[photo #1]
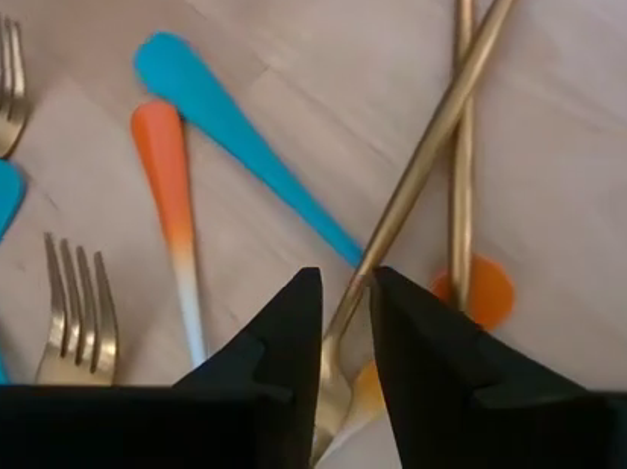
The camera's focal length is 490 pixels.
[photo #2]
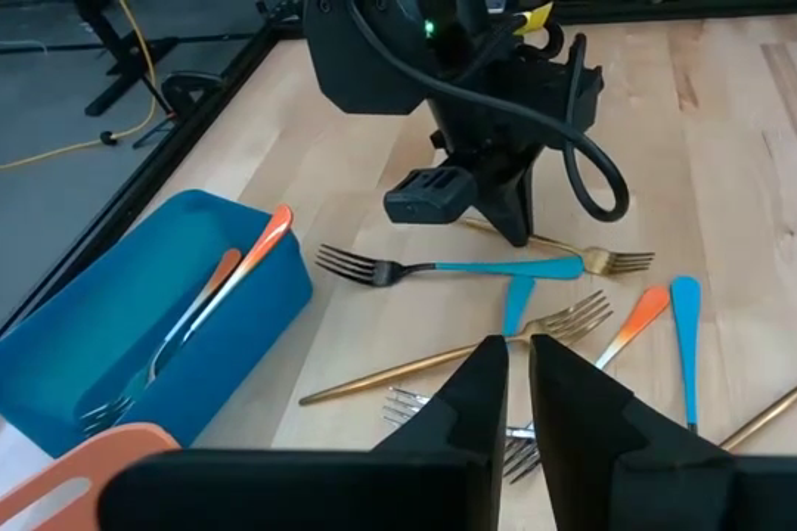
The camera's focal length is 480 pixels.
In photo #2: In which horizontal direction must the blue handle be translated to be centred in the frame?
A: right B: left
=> B
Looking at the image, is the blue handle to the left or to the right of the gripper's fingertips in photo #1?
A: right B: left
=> B
